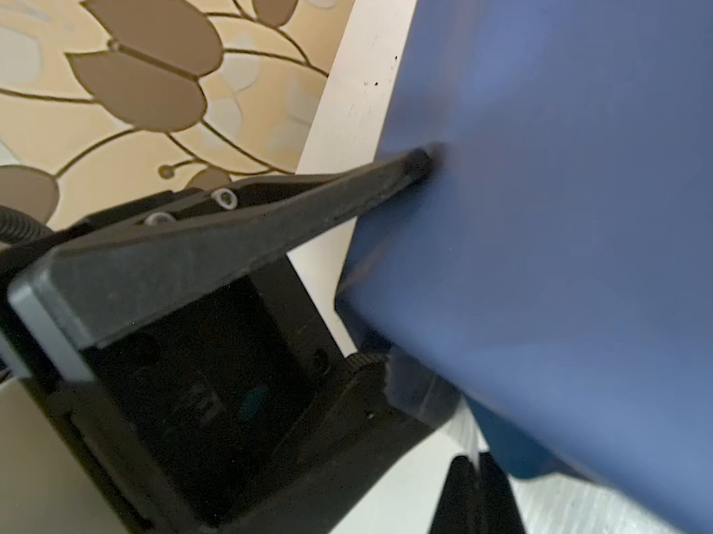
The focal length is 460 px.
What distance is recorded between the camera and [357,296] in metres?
0.120

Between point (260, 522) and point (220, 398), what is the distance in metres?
0.032

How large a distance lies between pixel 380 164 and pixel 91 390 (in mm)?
79

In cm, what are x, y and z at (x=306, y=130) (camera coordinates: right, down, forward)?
(-6.5, -18.5, 68.0)

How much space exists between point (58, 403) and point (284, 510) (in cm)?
5.7

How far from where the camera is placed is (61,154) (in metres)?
0.628

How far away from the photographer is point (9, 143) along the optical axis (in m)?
0.615

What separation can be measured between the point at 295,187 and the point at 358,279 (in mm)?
35

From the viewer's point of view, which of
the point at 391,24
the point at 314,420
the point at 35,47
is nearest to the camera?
the point at 314,420

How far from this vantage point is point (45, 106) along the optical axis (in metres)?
0.607

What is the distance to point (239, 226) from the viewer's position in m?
0.109

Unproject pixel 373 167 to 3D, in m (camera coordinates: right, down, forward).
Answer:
(0.005, -0.022, 0.106)

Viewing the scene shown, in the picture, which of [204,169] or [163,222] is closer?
[163,222]

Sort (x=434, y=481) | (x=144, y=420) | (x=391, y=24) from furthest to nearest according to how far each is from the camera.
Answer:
(x=391, y=24), (x=434, y=481), (x=144, y=420)

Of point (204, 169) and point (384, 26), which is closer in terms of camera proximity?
point (384, 26)

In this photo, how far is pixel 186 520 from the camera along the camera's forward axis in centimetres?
12.9

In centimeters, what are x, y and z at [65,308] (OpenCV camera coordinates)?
(-5.8, 0.7, 11.6)

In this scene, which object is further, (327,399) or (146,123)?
(146,123)

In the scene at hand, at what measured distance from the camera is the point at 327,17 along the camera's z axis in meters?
0.630

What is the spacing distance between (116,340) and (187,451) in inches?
1.25

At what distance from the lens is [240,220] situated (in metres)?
0.109

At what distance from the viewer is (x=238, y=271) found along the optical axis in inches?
4.38

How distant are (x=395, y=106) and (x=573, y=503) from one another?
12.5cm
